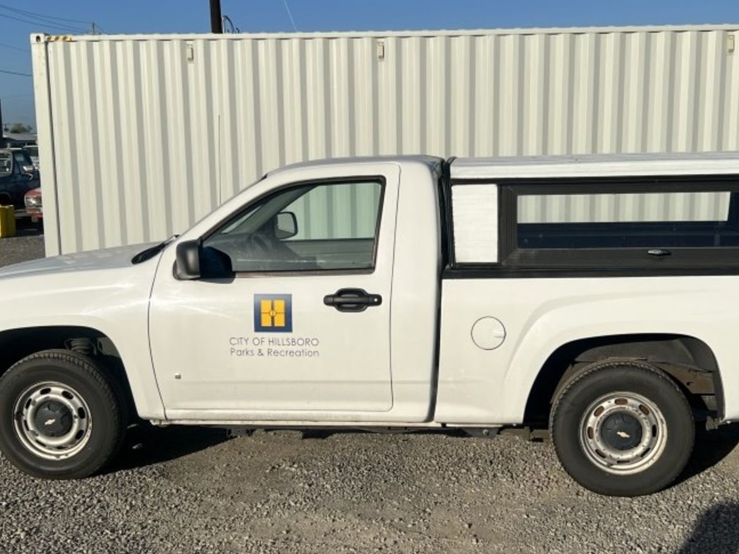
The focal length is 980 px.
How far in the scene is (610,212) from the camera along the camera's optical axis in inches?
217

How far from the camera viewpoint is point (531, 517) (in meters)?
4.92

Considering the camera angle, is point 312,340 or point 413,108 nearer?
point 312,340

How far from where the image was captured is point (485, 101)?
10767 millimetres

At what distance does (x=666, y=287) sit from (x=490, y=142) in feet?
20.1

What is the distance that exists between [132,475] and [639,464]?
2840 millimetres

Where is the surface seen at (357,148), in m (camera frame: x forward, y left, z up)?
(11.07, 0.13, 1.44)

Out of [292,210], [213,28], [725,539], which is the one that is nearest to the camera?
[725,539]

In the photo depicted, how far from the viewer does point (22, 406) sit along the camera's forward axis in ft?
17.8

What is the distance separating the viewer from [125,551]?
4.62m

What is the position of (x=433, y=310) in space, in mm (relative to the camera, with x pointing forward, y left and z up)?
(5001, -329, -173)

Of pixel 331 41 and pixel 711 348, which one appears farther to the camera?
pixel 331 41

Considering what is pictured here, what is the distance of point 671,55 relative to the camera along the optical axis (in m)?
10.5

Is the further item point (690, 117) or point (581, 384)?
point (690, 117)

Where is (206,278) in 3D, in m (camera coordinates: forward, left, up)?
(5.17, 0.85, -0.01)

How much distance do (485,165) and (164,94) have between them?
6.82 meters

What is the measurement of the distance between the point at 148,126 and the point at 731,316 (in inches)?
312

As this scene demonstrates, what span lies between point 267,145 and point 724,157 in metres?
6.88

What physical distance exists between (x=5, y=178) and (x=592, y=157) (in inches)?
790

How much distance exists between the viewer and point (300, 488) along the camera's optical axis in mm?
5393

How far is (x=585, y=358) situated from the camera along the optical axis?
516 centimetres

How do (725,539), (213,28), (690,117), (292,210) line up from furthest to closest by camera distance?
(213,28) > (690,117) > (292,210) > (725,539)

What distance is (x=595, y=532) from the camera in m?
4.71
